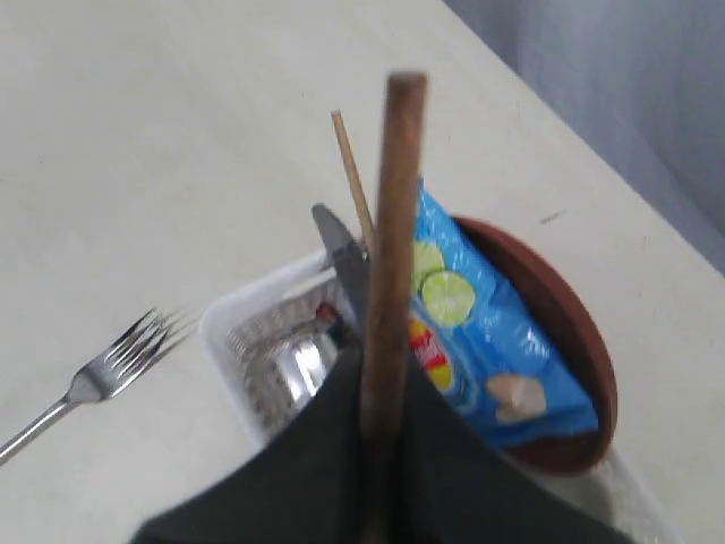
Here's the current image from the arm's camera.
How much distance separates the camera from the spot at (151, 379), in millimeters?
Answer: 338 millimeters.
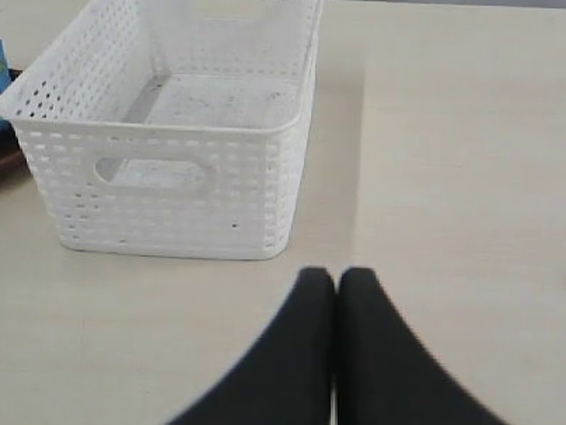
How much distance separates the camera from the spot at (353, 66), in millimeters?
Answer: 561 millimeters.
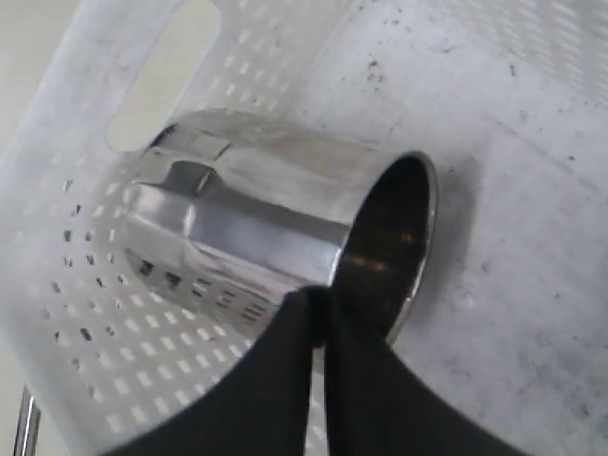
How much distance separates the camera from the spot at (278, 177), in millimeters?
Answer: 139 millimeters.
